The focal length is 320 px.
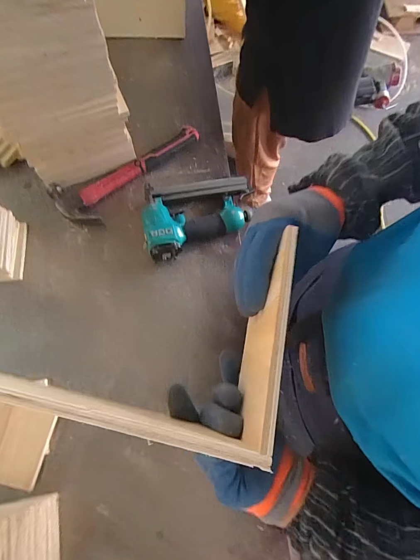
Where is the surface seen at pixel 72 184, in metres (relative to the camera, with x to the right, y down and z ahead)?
(-0.281, -0.196, 0.648)

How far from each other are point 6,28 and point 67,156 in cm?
21.3

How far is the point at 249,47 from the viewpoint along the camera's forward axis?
90.1 centimetres

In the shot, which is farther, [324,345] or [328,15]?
[328,15]

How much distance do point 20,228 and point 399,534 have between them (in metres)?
0.714

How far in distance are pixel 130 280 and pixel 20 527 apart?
0.378m

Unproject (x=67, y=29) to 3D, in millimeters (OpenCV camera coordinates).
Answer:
(-182, -320, 404)

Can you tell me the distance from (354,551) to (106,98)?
0.658m

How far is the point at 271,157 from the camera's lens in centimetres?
108.4

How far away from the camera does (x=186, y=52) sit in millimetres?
817

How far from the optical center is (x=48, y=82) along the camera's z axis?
0.454 m

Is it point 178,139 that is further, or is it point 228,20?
point 228,20

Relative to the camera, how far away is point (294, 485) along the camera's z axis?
0.329 meters

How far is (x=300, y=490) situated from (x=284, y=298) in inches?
8.41

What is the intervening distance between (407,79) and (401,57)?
213 mm

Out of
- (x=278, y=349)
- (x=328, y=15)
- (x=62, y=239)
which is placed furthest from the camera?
(x=328, y=15)

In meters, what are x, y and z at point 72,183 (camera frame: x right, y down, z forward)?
(-0.283, -0.198, 0.651)

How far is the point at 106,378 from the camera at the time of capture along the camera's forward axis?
0.546 meters

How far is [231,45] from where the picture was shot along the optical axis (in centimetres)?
183.3

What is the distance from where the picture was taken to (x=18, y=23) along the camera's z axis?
15.29 inches

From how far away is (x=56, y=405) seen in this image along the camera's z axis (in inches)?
8.54

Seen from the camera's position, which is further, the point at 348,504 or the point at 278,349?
the point at 348,504

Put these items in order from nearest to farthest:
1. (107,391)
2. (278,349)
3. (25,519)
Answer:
(278,349) → (25,519) → (107,391)
